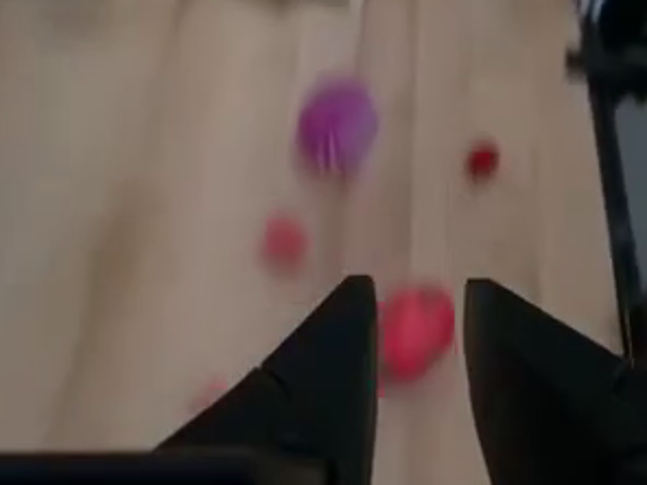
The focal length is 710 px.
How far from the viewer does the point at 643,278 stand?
499 millimetres

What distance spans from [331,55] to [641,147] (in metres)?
1.61

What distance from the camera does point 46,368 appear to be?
38.1 cm

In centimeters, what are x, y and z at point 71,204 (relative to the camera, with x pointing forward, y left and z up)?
(42.8, 15.0, 2.3)

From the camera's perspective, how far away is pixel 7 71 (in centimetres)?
46.1

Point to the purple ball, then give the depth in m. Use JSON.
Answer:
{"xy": [339, 123], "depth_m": 0.447}

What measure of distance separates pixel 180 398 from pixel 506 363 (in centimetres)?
32.8

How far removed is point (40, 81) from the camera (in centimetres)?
46.2

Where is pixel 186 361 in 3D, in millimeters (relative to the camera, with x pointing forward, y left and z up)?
(399, 75, -65)

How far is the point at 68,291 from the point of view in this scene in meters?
0.40

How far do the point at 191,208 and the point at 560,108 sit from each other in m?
0.31

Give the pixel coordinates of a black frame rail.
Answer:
(610,14)

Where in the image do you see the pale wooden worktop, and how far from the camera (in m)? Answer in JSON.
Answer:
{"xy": [46, 210], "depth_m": 0.422}

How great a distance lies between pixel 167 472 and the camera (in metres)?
0.04

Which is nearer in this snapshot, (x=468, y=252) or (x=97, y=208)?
(x=97, y=208)

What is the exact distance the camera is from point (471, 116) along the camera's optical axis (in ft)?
1.75

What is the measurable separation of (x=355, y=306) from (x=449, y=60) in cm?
49.7

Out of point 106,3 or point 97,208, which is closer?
point 97,208

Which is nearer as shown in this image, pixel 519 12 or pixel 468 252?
pixel 468 252

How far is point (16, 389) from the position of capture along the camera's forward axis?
0.37 m
